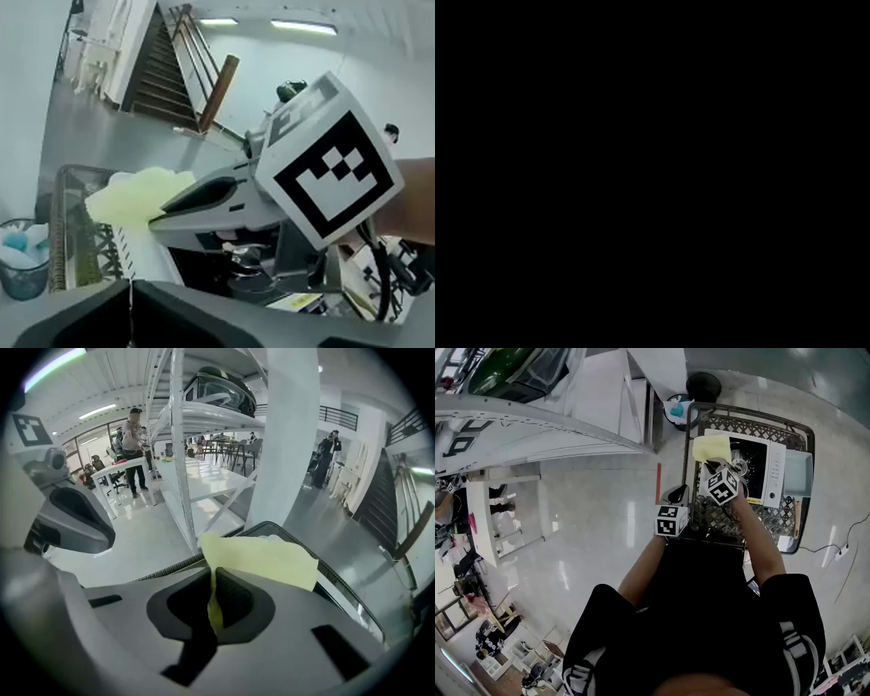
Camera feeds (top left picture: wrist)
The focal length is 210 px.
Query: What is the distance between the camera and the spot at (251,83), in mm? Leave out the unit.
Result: 4313
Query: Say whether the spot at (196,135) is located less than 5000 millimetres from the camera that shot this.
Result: Yes.
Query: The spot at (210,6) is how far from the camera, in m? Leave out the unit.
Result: 4.190
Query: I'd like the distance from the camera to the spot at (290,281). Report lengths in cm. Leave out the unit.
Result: 17.3
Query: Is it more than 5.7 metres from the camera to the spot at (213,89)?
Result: No.
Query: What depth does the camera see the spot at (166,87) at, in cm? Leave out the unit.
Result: 344.5
